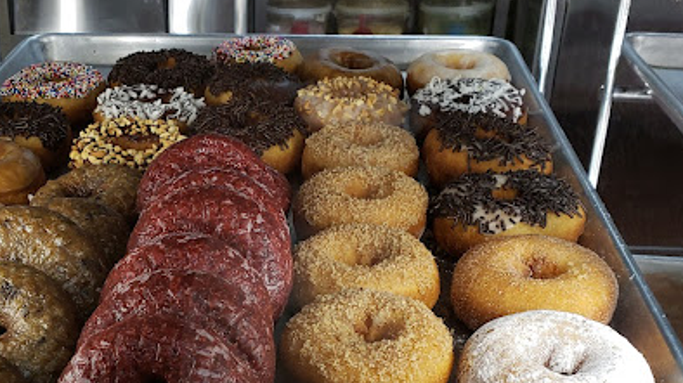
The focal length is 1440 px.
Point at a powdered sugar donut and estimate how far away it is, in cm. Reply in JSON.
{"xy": [552, 373], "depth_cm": 67.1}
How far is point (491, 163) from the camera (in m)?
0.869
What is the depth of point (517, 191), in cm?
83.1
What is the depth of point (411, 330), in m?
0.699
